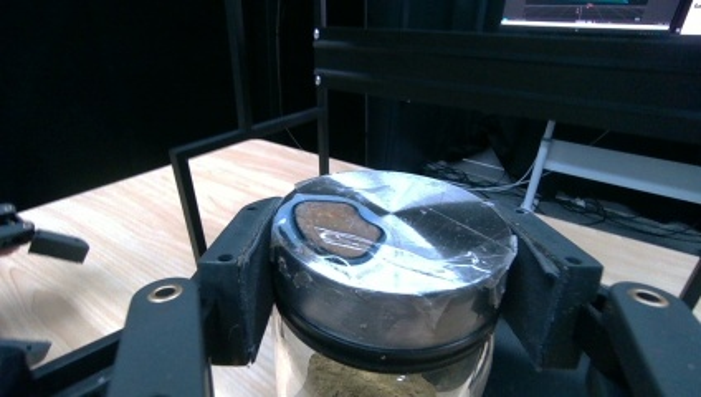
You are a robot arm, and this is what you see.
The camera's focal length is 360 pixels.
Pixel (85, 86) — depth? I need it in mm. roughly 958mm
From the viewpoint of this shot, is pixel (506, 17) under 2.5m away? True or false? true
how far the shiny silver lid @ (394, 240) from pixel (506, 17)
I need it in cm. roughly 179.8cm
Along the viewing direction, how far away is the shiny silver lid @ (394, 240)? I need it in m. roughly 0.080m
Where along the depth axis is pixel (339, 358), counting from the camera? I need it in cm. roughly 7.4cm
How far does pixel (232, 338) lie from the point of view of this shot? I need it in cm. roughly 7.2cm
